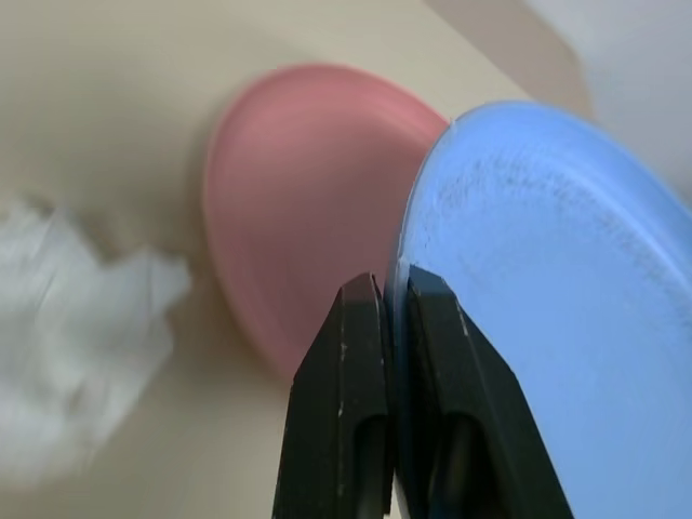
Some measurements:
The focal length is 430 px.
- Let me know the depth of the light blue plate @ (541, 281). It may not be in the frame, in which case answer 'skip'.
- From the lens, the light blue plate @ (541, 281) is about 153 mm away.
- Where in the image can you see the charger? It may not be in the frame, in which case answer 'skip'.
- skip
